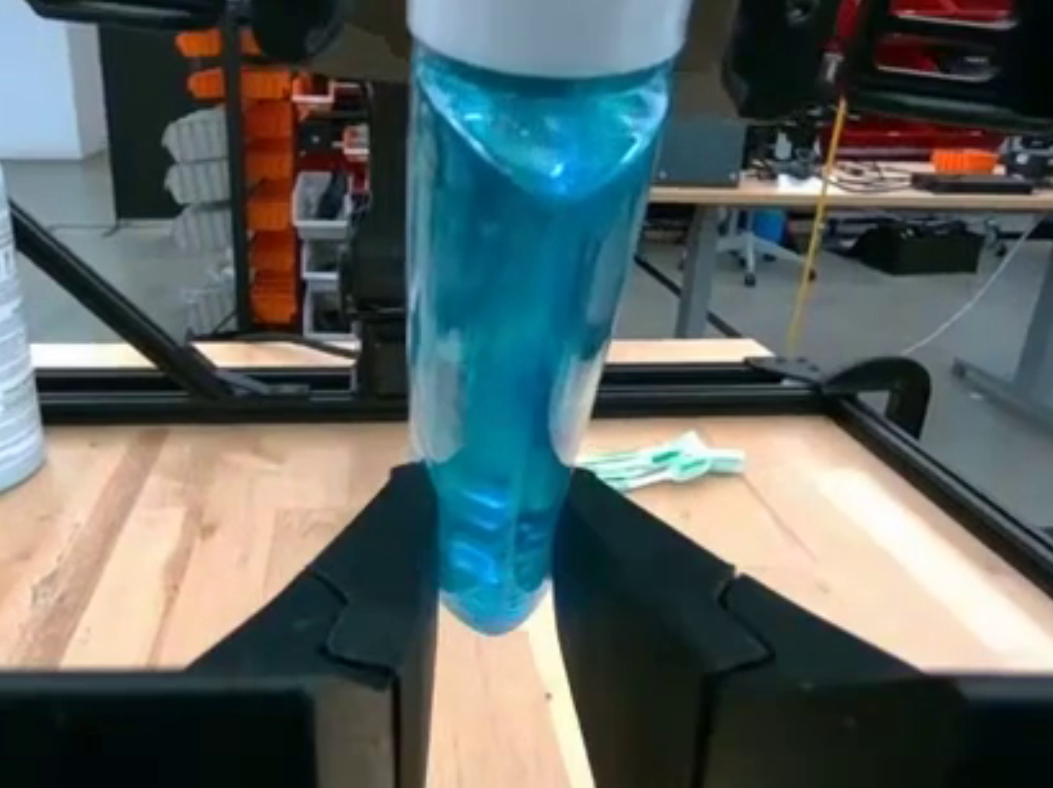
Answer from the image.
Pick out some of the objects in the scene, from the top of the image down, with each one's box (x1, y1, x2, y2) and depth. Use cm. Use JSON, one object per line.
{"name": "clear plastic container", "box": [162, 108, 229, 164], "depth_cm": 261.3}
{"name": "orange storage bin", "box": [247, 141, 295, 182], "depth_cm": 253.8}
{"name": "clear plastic container", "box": [164, 159, 231, 205], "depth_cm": 265.3}
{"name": "orange storage bin", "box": [247, 180, 293, 231], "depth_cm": 260.2}
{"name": "mint green plastic clip", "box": [580, 431, 745, 493], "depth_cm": 58.6}

